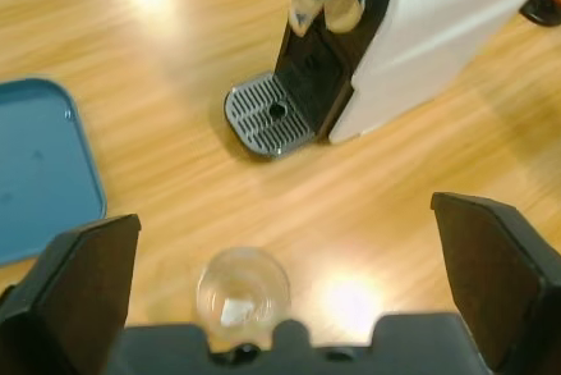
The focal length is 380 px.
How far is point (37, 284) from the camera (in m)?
0.078
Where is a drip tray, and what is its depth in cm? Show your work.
Location: (263, 115)
Edge pixels: (242, 83), (288, 153)
Apparent size = √((288 - 242)² + (153 - 83)²) = 84 px
True size ≈ 8.7 cm
Distance from the camera = focal length × true size / apparent size = 380 × 8.7 / 84 = 39.4 cm
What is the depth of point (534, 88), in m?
0.520
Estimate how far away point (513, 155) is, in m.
0.481
